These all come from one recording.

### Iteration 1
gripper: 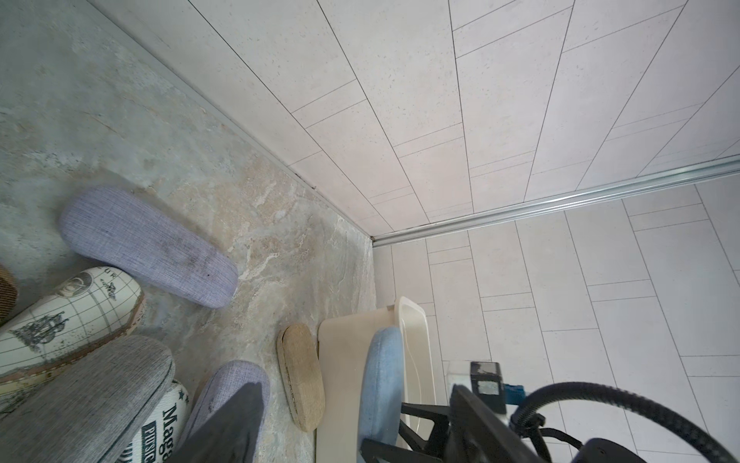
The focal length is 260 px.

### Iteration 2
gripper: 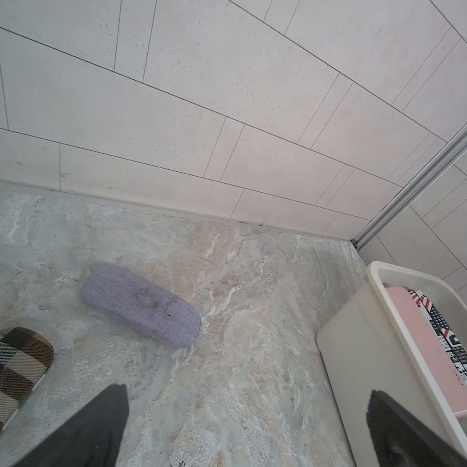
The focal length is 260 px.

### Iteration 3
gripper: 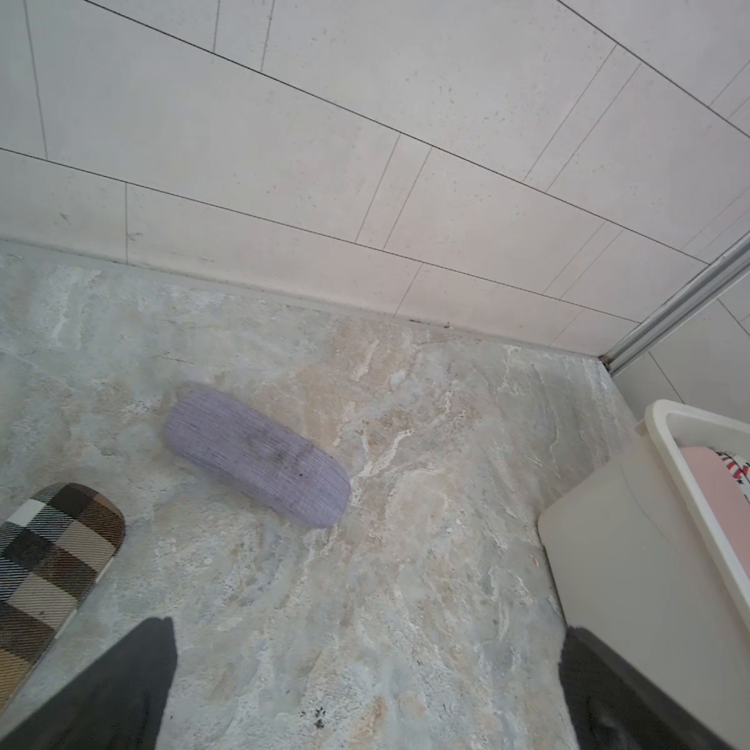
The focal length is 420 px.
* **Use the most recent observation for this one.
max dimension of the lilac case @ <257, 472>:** 159 millimeters
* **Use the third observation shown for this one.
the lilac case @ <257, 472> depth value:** 326 millimeters
